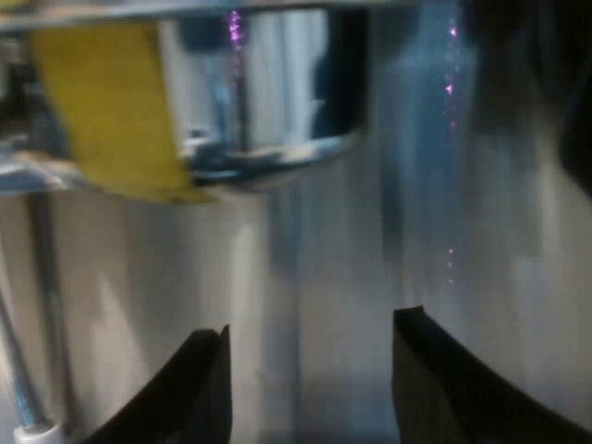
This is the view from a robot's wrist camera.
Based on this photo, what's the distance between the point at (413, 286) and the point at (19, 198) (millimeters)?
They're about 116 millimeters apart.
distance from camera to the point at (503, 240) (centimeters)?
Somewhere near 16.4 centimeters.
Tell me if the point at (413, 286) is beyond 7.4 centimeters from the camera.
Yes.
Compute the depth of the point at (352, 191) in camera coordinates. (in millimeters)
161 millimeters or so.
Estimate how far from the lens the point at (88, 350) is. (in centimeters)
Estimated at 17.6 centimeters.
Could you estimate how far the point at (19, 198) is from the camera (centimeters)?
Close to 16.3 centimeters.
